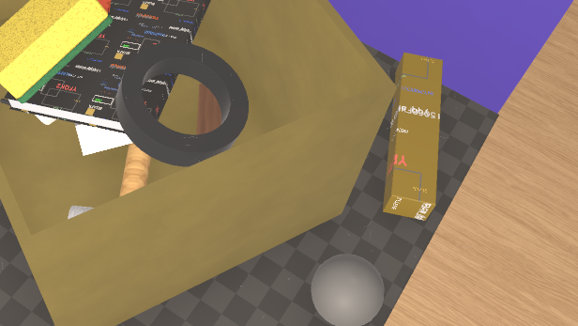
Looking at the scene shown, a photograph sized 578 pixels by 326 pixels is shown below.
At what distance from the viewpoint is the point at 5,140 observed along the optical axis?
2.426 feet

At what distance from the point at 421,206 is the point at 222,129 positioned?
24.8 centimetres

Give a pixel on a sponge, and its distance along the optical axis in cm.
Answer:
(43, 37), 56.2 cm

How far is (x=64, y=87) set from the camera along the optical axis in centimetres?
61.8

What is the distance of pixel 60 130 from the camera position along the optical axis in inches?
29.72

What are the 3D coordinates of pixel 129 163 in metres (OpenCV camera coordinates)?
(-0.161, 0.001, 0.720)

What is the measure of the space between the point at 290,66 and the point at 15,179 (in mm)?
300

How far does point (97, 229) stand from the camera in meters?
0.488

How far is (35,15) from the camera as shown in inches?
23.10

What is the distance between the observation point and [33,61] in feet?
1.856

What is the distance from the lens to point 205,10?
690 millimetres

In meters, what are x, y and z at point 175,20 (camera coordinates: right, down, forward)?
(-0.105, -0.133, 0.665)

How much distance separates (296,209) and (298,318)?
0.351 ft

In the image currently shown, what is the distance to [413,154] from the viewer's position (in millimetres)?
759

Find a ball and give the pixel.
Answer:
[347,290]
